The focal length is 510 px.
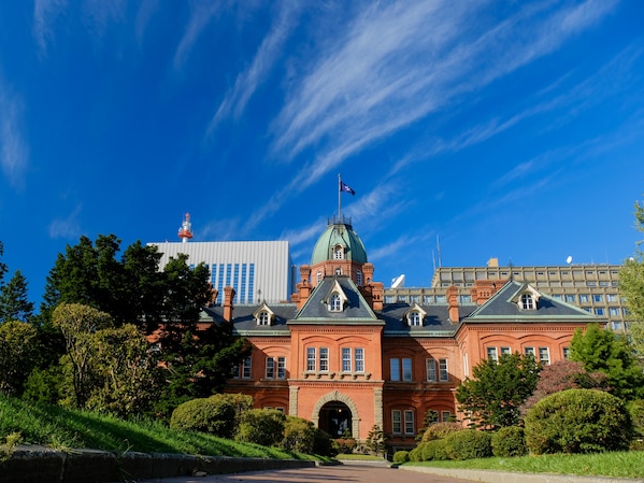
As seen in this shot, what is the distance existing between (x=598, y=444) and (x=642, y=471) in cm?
610

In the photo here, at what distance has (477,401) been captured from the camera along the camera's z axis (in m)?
30.1

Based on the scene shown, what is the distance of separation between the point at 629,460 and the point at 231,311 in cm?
4123

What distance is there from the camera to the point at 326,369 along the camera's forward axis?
131ft

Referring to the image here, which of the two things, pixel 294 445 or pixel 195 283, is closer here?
pixel 294 445

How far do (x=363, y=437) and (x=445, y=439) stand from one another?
1787 cm

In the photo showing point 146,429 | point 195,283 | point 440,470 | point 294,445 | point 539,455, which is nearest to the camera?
point 146,429

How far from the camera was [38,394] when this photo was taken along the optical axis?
29.8 meters

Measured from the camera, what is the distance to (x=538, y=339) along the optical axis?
38693 mm

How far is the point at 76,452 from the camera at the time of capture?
4.06 m

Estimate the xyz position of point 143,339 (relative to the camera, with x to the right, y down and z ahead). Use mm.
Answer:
(-7030, 3860, 19886)

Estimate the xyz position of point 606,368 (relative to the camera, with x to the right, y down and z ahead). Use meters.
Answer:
(15.85, 7.07, 28.40)

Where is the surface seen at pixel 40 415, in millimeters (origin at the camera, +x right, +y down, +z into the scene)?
(-2591, 1604, 4633)

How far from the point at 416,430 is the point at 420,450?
50.6 ft

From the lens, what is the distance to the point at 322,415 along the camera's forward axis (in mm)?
43217

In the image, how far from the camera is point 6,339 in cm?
2103

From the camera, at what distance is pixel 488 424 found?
94.6 feet

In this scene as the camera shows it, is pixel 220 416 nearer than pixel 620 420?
No

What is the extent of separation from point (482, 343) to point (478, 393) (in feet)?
31.8

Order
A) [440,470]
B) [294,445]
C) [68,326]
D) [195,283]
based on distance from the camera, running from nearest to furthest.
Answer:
[440,470], [68,326], [294,445], [195,283]

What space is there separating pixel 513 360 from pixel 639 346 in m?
6.44

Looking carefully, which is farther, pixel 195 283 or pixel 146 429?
pixel 195 283

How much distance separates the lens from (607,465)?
773 centimetres
